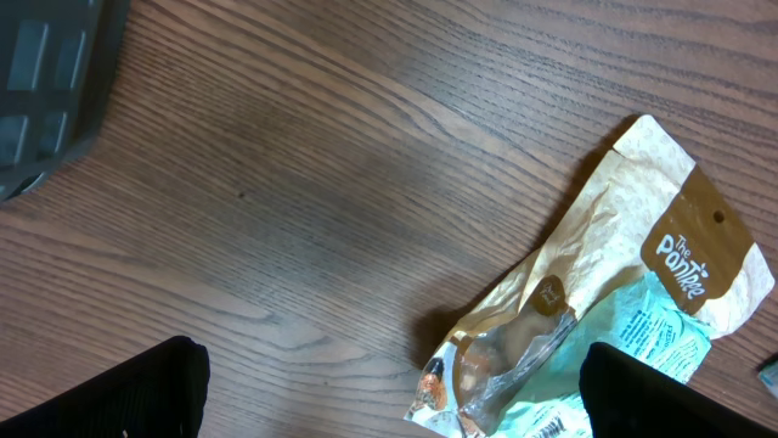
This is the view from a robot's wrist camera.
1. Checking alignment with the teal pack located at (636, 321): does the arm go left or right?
right
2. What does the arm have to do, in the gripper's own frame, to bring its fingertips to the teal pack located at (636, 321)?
Right: 12.6cm, down: 6.2cm and forward: 8.5cm.
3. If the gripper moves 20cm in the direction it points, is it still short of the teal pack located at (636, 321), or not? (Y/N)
N.
